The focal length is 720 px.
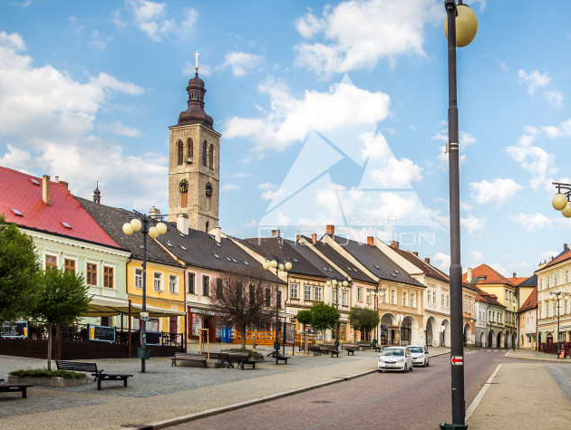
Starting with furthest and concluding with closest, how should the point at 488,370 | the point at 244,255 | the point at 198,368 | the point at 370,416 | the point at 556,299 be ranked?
the point at 244,255 → the point at 556,299 → the point at 488,370 → the point at 198,368 → the point at 370,416

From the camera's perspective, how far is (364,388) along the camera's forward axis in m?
25.2

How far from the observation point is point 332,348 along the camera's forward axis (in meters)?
51.0

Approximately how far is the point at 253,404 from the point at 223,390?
2954mm

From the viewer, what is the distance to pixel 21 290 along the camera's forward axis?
19.6 meters

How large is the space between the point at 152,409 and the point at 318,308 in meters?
36.5

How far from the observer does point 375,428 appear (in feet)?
49.2

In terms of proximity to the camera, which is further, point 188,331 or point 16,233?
point 188,331

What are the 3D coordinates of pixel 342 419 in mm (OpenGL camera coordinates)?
(1302, -4584, -16490)

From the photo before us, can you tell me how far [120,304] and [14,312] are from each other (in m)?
31.7

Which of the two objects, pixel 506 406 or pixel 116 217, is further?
pixel 116 217

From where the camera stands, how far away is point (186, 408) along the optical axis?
17.1 m

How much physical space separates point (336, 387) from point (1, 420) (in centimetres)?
1340

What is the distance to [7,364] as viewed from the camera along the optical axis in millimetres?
28601

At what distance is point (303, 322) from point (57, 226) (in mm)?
18006

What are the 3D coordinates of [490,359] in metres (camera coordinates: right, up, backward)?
(15.41, -10.84, -53.60)

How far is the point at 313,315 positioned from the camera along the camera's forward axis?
52502 millimetres

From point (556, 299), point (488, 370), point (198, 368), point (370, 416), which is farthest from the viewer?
point (556, 299)

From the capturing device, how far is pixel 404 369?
34.8 metres

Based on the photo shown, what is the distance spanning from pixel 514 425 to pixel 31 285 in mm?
12914

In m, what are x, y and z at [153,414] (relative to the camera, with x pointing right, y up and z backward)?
(-2.77, -4.21, -15.94)

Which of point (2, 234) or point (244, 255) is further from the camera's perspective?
point (244, 255)

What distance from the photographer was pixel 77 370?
2482 cm
